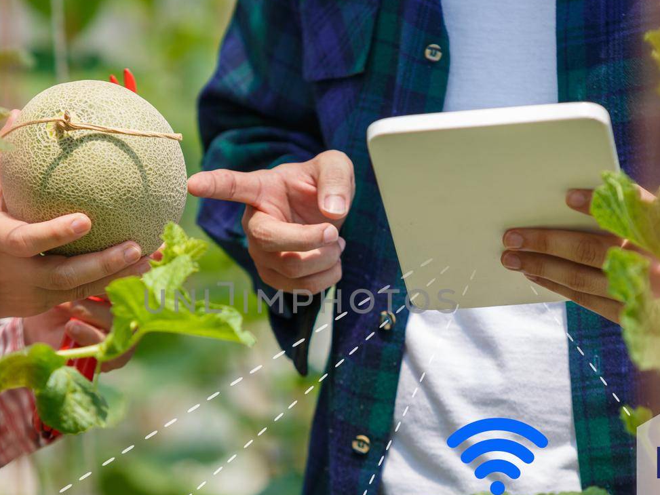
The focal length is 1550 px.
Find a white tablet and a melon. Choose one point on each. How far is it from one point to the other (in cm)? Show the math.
White tablet: pixel (483, 191), depth ~ 118.9 cm
Melon: pixel (94, 166), depth ~ 113.9 cm
Offset across the image ~ 29.3 cm
Depth offset = 118.9 - 113.9 = 5.0 cm
Straight-line distance = sqrt(offset across the image**2 + depth offset**2) = sqrt(29.3**2 + 5.0**2) = 29.7 cm
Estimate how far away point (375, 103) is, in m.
1.671
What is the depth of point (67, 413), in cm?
95.0
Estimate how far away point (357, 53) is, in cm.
166.7
